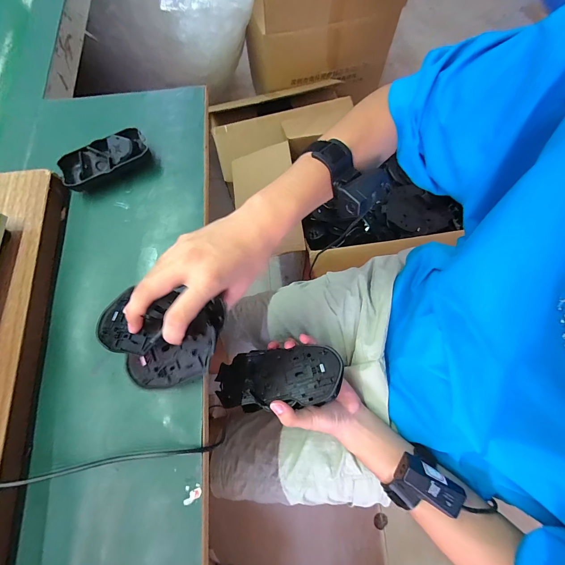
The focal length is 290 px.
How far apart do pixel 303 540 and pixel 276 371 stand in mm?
811

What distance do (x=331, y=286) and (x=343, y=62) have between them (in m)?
1.143

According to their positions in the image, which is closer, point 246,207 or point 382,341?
point 246,207

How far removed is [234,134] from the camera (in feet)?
3.144

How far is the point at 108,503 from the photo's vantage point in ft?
0.915

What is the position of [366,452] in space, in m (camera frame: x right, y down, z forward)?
(0.109, 0.222, 0.373)

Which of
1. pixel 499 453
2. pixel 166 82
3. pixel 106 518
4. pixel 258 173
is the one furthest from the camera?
pixel 166 82

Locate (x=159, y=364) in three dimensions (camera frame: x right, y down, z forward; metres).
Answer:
(-0.124, 0.083, 0.289)

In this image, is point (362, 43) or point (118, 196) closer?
point (118, 196)

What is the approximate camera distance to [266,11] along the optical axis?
0.862 m

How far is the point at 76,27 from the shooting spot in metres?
0.515

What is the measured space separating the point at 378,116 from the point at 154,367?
37.9 cm

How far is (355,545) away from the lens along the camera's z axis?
849 millimetres

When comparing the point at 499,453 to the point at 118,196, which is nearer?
the point at 499,453

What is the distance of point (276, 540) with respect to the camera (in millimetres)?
851

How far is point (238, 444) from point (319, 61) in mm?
1321

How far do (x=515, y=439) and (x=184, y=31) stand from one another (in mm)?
1232

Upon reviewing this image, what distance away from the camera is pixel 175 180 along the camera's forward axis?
1.240ft

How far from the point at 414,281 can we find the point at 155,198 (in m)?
0.389

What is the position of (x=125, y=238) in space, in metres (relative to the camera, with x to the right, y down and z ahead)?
(-0.197, -0.055, 0.359)

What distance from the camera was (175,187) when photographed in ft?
1.237

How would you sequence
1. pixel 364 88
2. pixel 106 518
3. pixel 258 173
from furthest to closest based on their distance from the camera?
1. pixel 364 88
2. pixel 258 173
3. pixel 106 518

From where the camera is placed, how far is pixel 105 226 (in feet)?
1.190
